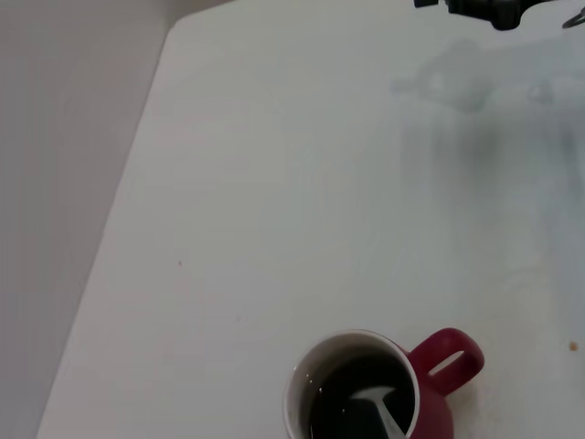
Depth to the point at column 376, row 394, please. In m, please. Format: JSON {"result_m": 0.372}
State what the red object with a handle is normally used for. It is normally used for drinking hot drinks such as coffee or tea.
How far is the surface at column 210, row 90 from me, looking through this camera? In m, please. Format: JSON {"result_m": 0.661}
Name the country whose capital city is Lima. Peru
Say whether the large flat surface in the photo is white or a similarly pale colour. Yes, the large flat surface is whitish.
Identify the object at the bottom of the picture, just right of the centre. It is a mug.
